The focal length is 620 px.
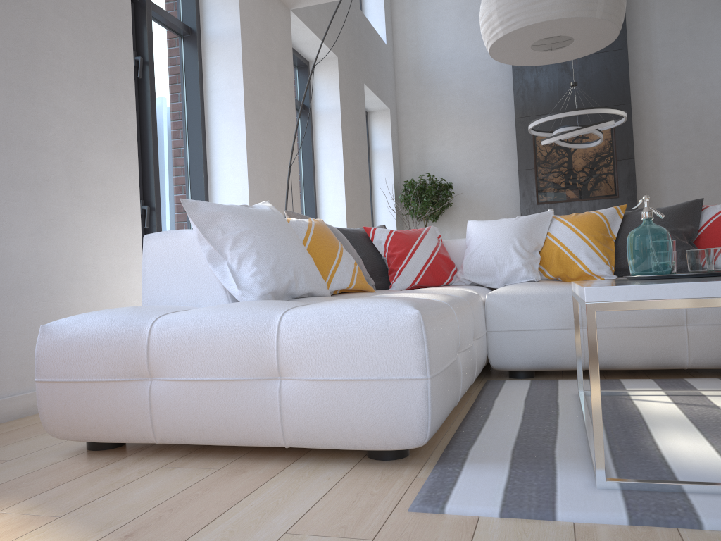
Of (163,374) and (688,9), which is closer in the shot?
(163,374)

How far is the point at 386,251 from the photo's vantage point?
3.60 meters

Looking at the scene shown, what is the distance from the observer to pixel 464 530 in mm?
1187

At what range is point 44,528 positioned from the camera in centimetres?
132

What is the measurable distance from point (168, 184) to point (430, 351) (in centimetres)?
341

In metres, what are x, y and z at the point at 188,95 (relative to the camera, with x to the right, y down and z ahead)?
(-1.32, -1.34, 4.78)

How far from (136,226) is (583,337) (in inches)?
92.6

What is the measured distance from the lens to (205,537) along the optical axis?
1.22m

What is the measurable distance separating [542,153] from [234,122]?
17.1 feet

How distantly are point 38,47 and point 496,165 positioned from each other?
7189 millimetres

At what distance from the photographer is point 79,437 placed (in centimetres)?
190

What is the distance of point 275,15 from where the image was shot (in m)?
5.35

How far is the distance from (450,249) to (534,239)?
55cm

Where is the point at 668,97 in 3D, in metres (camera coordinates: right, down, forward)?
(4.16, -2.33, 8.43)

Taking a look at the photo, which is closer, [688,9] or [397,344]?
[397,344]

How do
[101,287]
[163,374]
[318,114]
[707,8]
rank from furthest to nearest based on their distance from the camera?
[707,8], [318,114], [101,287], [163,374]

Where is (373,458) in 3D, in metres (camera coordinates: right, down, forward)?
(0.04, 0.51, 1.70)

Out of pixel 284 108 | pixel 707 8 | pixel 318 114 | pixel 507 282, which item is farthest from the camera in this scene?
pixel 707 8

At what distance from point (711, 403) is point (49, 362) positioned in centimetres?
214

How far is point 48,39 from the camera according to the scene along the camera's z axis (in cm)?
287

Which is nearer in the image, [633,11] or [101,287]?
[101,287]

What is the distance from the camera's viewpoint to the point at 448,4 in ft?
30.6

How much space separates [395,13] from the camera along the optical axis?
376 inches
